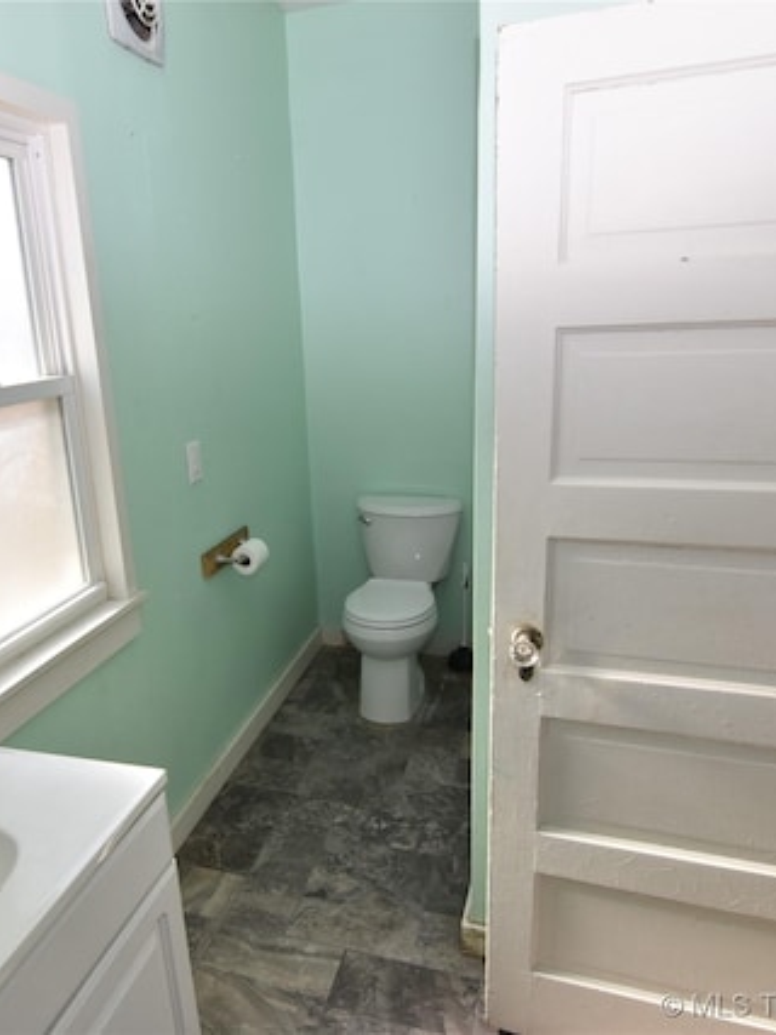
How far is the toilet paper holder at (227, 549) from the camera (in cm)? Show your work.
Opposite edges: (201, 570), (249, 531)
Actual span ≈ 19.4 cm
Span in pixels = √((249 - 201)² + (570 - 531)²) = 62 px
Focal length ≈ 720 px
Depth = focal length · actual span / span in pixels = 720 · 19.4 / 62 = 225.3 cm
